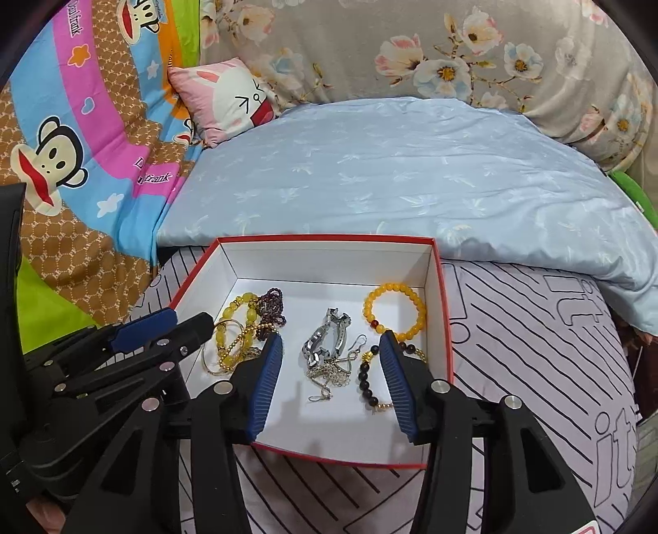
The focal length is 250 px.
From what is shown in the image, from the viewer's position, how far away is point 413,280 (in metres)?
0.25

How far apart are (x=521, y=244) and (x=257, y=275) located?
32.1cm

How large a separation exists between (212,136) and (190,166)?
208mm

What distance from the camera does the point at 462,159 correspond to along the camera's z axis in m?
0.41

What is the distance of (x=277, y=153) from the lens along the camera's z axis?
20.20 inches

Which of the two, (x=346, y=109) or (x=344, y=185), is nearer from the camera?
(x=344, y=185)

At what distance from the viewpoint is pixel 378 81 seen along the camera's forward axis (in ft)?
2.41

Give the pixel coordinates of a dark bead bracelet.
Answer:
(364, 378)

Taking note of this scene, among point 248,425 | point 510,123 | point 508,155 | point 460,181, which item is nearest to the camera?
point 248,425

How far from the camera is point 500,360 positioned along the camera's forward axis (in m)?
0.18

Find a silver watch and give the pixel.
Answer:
(325, 341)

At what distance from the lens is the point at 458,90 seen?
674mm

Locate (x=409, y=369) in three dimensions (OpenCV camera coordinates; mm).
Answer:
(29, 35, 87)

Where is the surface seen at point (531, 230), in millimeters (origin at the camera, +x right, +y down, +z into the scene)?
(263, -61, 254)

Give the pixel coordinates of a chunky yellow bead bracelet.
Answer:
(247, 300)

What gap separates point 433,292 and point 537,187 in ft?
1.16

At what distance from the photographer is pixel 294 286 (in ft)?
0.93

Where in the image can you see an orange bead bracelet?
(395, 288)

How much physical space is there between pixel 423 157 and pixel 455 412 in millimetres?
459

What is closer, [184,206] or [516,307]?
[516,307]

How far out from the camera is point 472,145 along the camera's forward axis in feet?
1.56
